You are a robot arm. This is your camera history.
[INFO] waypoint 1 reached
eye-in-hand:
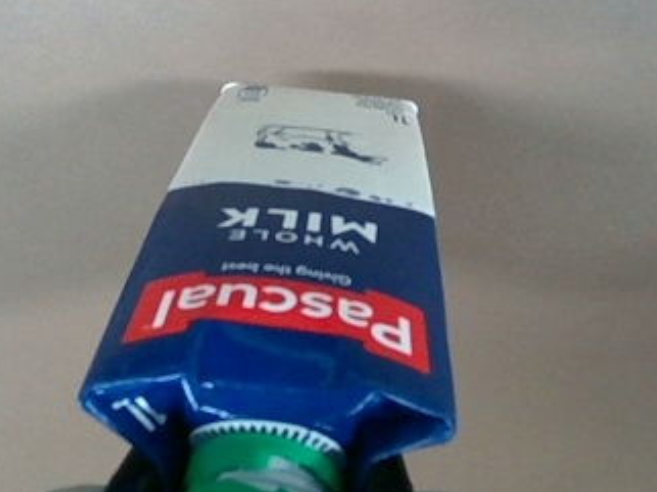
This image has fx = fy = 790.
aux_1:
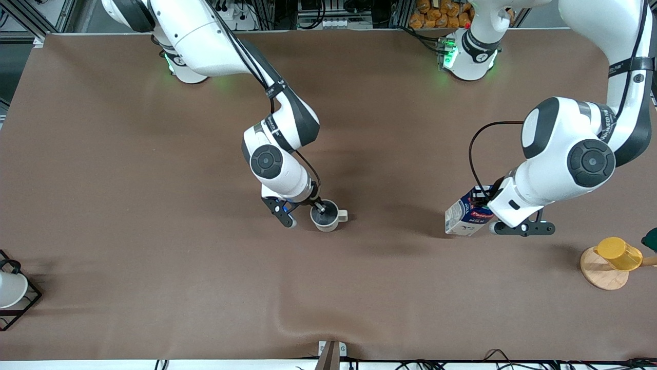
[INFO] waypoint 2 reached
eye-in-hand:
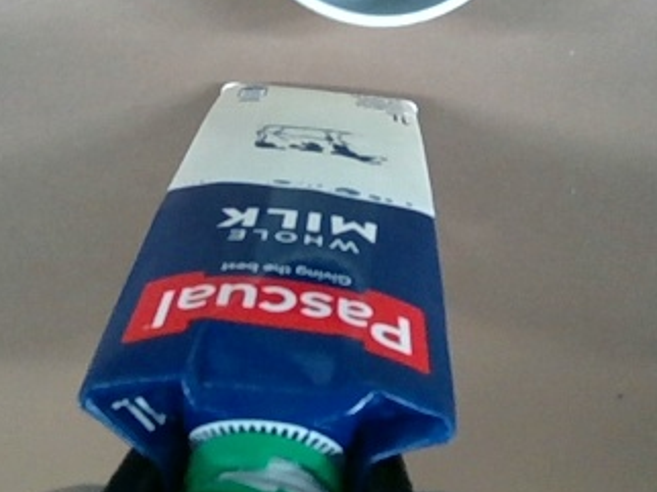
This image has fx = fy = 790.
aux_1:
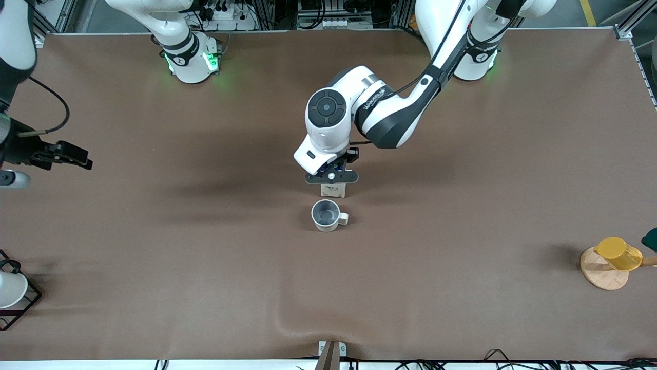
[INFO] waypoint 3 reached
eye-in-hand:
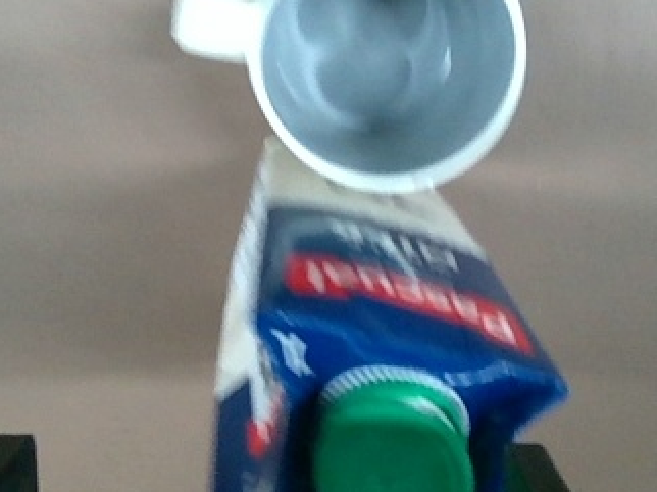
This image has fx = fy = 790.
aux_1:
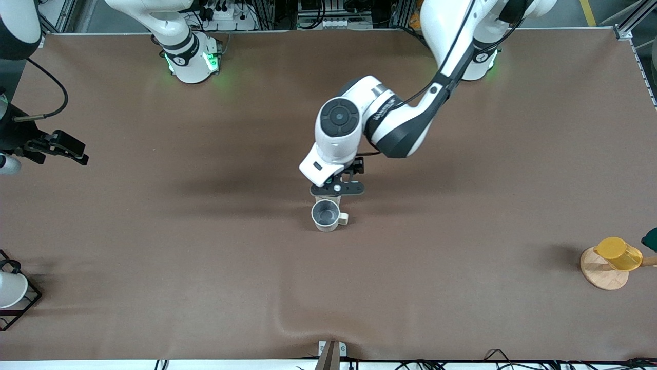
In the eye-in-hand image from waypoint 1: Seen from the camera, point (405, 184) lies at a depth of 205 mm.
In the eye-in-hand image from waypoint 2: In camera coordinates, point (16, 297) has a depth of 349 mm.
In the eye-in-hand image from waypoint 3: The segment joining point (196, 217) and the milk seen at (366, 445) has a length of 199 mm.
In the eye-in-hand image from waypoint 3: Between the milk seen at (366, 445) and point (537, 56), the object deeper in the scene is point (537, 56).
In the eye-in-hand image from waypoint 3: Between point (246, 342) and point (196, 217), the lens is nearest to point (246, 342).
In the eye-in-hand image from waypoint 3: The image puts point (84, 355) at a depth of 358 mm.
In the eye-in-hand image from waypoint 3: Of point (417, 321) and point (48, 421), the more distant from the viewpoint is point (48, 421).
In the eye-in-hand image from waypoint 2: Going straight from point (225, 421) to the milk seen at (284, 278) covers 35 mm.
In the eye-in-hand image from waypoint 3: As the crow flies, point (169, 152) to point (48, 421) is 140 mm.
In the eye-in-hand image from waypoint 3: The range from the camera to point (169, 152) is 330 mm.
